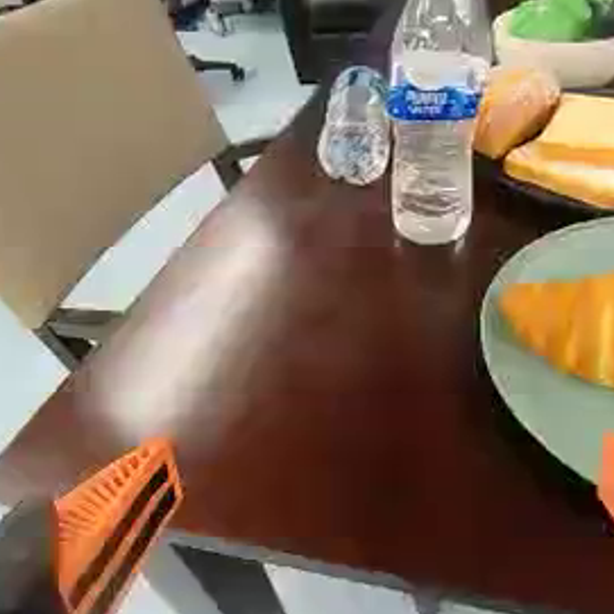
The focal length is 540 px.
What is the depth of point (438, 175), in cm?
38.8
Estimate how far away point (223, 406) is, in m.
0.313
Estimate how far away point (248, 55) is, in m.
3.243
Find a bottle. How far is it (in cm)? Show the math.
Position in the image: (440, 46)
Endpoints: (391, 86), (481, 94)
Apparent size = √((481 − 391)² + (94 − 86)²) = 90 px
Physical size ≈ 6.1 cm
Distance = focal length × physical size ÷ apparent size = 540 × 6.1 ÷ 90 = 36.6 cm
